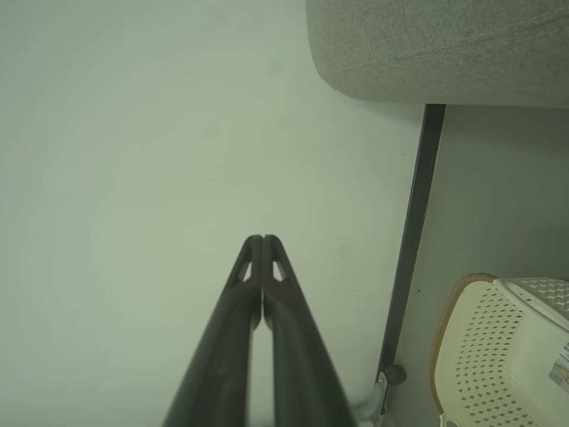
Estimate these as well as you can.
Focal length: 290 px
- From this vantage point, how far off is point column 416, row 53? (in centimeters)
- approximately 22.7 cm
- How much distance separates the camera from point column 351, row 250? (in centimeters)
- approximately 72.5 cm
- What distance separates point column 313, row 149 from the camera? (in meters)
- approximately 0.616 m
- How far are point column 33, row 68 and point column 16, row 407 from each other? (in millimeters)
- approximately 850 mm
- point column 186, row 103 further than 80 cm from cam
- no
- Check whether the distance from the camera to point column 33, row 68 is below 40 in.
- yes
